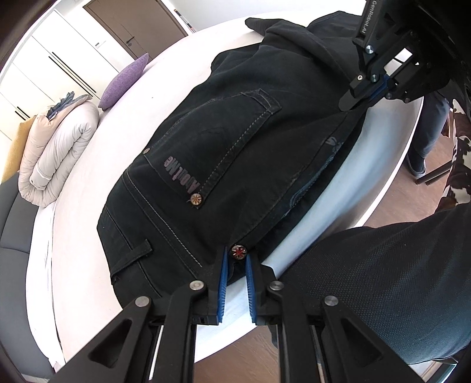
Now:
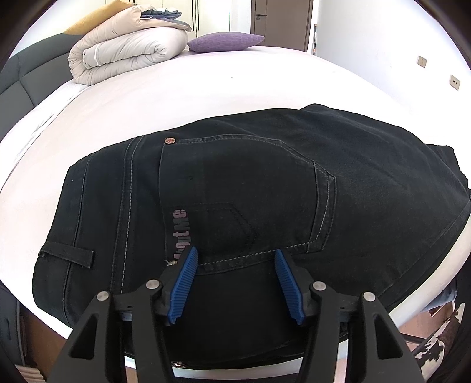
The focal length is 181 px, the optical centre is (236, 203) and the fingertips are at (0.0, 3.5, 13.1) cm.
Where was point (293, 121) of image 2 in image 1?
[212, 82]
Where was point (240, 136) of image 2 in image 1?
[186, 114]
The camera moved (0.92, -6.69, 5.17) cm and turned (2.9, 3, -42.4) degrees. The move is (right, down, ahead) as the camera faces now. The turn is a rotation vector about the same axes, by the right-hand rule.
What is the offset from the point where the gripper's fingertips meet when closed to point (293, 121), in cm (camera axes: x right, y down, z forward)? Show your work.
Match in image 1: (212, 82)
Lens distortion: too large to triangulate
Depth ~ 21.4 cm
Right of the camera ~ 7.6 cm
Down from the camera ~ -10.8 cm
Offset = (right, down, depth) - fingertips = (7.6, -10.8, 21.4) - (0.0, 3.5, 13.1) = (7.6, -14.3, 8.3) cm
Between the fingers? no
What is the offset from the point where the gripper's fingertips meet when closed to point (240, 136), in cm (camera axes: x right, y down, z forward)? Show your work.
Match in image 1: (186, 114)
Lens distortion: too large to triangulate
Depth ~ 17.7 cm
Right of the camera ~ 0.4 cm
Down from the camera ~ -6.9 cm
Offset = (right, down, depth) - fingertips = (0.4, -6.9, 17.7) - (0.0, 3.5, 13.1) = (0.4, -10.4, 4.6) cm
Between the fingers? no
